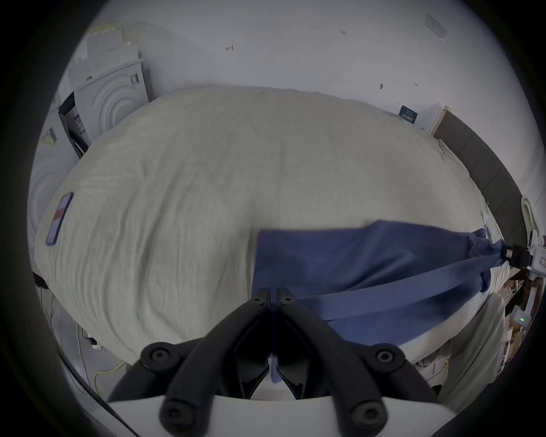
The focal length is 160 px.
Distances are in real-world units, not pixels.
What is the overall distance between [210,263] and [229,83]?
112.0 cm

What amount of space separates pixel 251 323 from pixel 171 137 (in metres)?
0.435

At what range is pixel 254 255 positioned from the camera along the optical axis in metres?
0.187

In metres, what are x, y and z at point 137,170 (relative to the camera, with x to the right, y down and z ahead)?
(-0.289, -0.104, 0.254)

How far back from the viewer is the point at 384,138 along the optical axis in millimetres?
437

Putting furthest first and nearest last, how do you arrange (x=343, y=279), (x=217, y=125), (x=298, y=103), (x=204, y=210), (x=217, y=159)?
1. (x=298, y=103)
2. (x=217, y=125)
3. (x=217, y=159)
4. (x=204, y=210)
5. (x=343, y=279)

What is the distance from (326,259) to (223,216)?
14.5cm

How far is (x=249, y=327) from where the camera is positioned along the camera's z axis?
0.067m

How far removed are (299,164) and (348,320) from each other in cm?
26.1

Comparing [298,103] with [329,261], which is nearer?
[329,261]

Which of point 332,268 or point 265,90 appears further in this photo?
point 265,90

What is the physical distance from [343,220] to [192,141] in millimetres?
348

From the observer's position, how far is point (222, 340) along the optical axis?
53mm

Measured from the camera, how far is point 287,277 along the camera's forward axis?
17.3 centimetres

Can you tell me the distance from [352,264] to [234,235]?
0.503 feet

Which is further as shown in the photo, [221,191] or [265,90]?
[265,90]

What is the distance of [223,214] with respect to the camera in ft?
0.703

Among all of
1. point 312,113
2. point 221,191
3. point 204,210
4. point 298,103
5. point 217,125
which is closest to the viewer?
point 204,210

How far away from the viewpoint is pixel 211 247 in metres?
0.187

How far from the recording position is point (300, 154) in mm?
306

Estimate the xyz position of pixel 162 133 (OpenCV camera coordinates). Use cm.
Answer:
(-30.6, -23.6, 33.5)

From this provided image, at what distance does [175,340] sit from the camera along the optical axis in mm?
122

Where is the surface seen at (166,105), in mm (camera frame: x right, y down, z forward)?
(-474, -505, 494)
